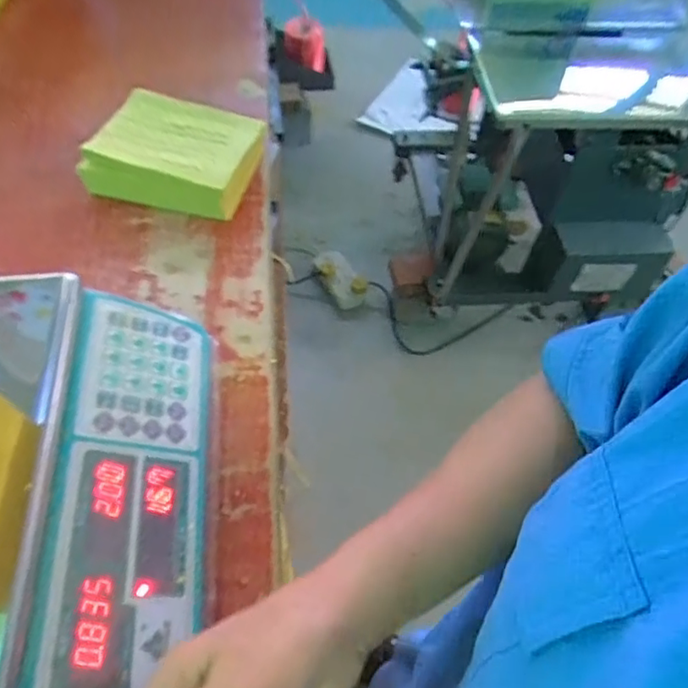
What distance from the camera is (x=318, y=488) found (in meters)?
1.397

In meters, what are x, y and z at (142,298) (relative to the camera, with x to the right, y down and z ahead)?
(-0.191, -0.043, 0.540)

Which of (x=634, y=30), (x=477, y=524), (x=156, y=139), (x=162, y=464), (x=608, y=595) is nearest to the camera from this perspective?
(x=608, y=595)

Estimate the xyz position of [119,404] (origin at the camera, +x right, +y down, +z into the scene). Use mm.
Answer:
(-162, 44, 410)

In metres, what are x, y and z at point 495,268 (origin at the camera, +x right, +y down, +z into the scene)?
(0.392, -0.195, 1.495)

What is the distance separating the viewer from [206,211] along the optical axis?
60.4cm

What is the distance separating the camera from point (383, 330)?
1610 millimetres

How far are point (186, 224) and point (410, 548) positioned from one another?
0.426 metres

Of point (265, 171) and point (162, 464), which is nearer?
point (162, 464)

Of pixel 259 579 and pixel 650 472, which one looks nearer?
pixel 650 472

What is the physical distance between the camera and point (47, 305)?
1.349ft

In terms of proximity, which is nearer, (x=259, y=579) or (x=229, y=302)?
(x=259, y=579)

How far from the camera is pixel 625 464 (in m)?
0.236

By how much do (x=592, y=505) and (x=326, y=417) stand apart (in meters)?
1.304

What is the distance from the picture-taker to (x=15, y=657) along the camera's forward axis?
0.982ft

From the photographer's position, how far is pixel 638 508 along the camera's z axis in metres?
0.222

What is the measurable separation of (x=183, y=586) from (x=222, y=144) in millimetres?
440

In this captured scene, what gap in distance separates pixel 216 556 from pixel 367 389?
1.179m

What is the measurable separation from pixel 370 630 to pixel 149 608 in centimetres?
15.3

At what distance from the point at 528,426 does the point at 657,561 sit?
0.152 metres

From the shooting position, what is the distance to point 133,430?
1.328 ft

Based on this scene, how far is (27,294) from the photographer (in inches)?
16.34

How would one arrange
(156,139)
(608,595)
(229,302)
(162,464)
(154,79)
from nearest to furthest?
(608,595) < (162,464) < (229,302) < (156,139) < (154,79)
